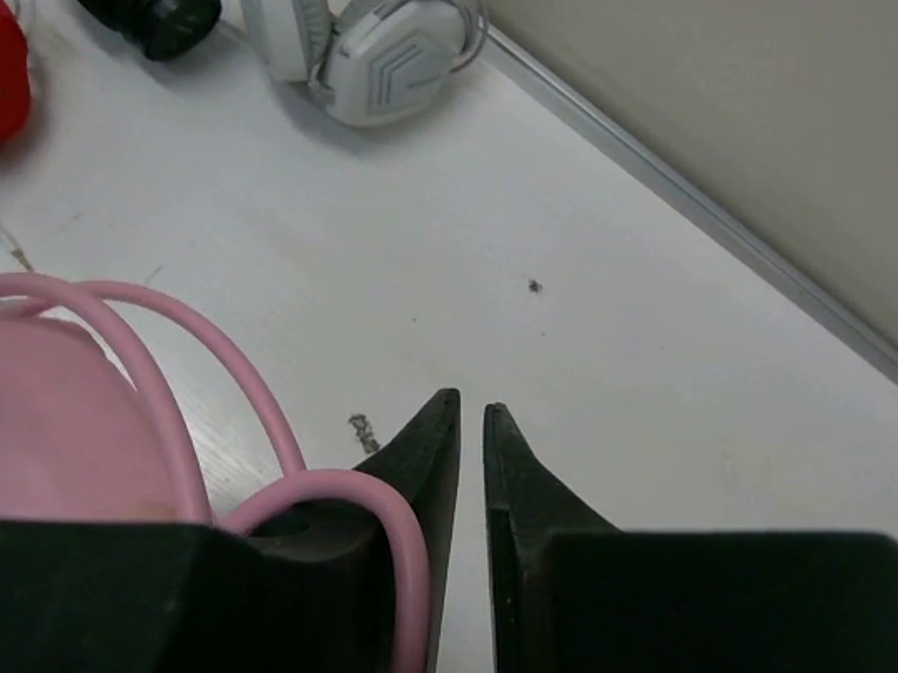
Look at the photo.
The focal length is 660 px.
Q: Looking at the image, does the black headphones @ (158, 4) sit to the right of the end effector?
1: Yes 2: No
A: 2
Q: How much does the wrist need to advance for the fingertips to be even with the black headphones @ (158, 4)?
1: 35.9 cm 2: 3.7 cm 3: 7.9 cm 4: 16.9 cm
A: 1
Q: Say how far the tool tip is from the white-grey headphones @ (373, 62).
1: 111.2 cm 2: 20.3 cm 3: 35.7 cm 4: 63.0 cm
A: 3
